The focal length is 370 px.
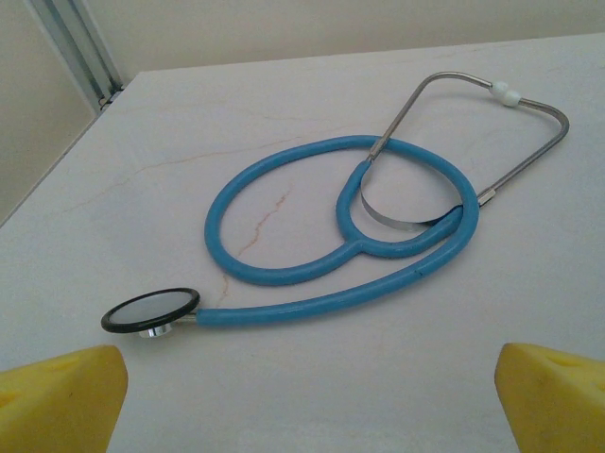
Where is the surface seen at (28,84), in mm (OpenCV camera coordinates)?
(-275, -142, 369)

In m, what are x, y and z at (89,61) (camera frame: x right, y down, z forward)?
(-0.246, -0.189, 0.424)

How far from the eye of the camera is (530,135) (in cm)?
25.8

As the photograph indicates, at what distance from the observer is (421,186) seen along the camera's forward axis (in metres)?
0.23

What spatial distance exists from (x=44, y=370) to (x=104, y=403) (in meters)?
0.02

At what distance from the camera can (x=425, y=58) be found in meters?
0.36

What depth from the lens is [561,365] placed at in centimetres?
7.6

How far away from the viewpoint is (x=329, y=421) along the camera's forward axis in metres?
0.15

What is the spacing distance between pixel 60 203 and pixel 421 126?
0.28 meters

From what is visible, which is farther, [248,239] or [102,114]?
[102,114]

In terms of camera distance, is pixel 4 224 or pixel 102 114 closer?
pixel 4 224

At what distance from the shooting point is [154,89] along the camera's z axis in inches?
15.46

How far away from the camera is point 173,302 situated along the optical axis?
0.19 metres

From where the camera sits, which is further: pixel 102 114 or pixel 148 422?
pixel 102 114

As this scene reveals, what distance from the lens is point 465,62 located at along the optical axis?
0.34 m

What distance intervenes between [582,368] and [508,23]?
0.41 meters

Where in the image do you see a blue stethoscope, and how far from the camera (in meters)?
[354,247], 0.204 meters

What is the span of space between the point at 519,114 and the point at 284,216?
19.5 cm
